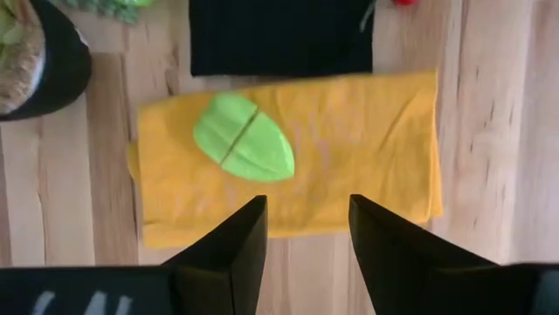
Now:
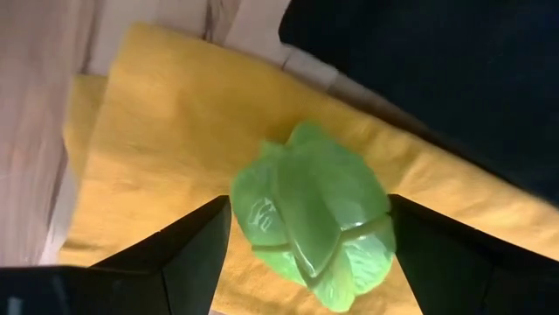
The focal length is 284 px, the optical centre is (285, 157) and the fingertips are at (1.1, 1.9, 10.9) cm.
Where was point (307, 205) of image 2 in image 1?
[223, 123]
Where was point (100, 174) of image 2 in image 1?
[147, 175]
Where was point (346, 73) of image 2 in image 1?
[232, 75]
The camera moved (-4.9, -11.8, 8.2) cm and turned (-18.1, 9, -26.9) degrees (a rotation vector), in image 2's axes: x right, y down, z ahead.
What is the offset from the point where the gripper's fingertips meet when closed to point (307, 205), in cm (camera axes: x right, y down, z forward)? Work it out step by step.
Match in image 1: (223, 123)
Lens distortion: small
Corrected for the turn = (223, 123) rotated by (18.1, -9, 26.9) degrees = (215, -17)
Parallax in y = -17 - 205 = -222 px
Pixels from centre = -17 - 157 = -174 px
Depth = (focal length × move down - pixels from centre × move ahead) / parallax = (284 × (-11.8) - (-174) × 8.2) / (-222) = (-3351.2 - (-1426.8)) / (-222) = -1924.4 / (-222) = 8.7 cm
Right of the camera = (x - centre x) × depth / focal length = (307 - 285) × 8.7 / 284 = 0.7 cm
Down from the camera = (y - centre y) × depth / focal length = (205 - 157) × 8.7 / 284 = 1.5 cm
Offset = (right, down, depth) - fingertips = (0.7, 1.5, 8.7) - (1.1, 1.9, 10.9) = (-0.4, -0.4, -2.2) cm
Would closing now pinch that exact spot? maybe
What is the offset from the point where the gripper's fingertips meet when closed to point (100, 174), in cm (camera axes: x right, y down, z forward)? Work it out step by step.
Match in image 1: (147, 175)
Lens distortion: small
Corrected for the turn = (147, 175) rotated by (18.1, -9, 26.9) degrees = (106, -5)
Parallax in y = -5 - 174 = -179 px
Pixels from centre = -5 - 157 = -162 px
Depth = (focal length × move down - pixels from centre × move ahead) / parallax = (284 × (-11.8) - (-162) × 8.2) / (-179) = (-3351.2 - (-1328.4)) / (-179) = -2022.8 / (-179) = 11.3 cm
Right of the camera = (x - centre x) × depth / focal length = (100 - 285) × 11.3 / 284 = -7.4 cm
Down from the camera = (y - centre y) × depth / focal length = (174 - 157) × 11.3 / 284 = 0.7 cm
Offset = (right, down, depth) - fingertips = (-7.4, 0.7, 11.3) - (1.1, 1.9, 10.9) = (-8.5, -1.2, 0.4) cm
Would closing now pinch that exact spot? no
